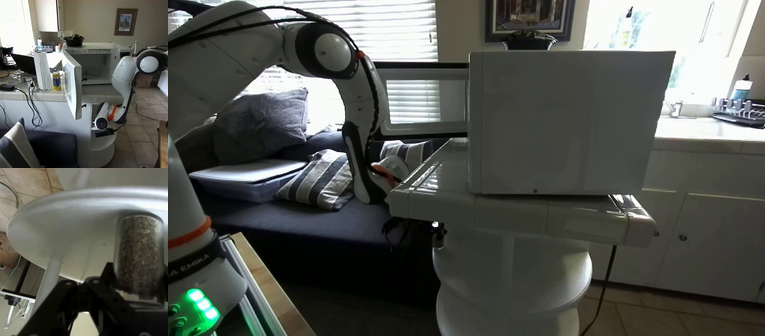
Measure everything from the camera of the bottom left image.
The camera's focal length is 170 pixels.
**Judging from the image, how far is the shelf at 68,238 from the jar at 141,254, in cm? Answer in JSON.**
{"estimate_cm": 12.8}

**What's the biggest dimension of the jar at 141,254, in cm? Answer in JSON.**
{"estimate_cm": 7.3}

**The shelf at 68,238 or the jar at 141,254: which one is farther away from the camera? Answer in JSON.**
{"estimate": "shelf"}

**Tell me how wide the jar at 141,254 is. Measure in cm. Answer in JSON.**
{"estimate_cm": 4.2}

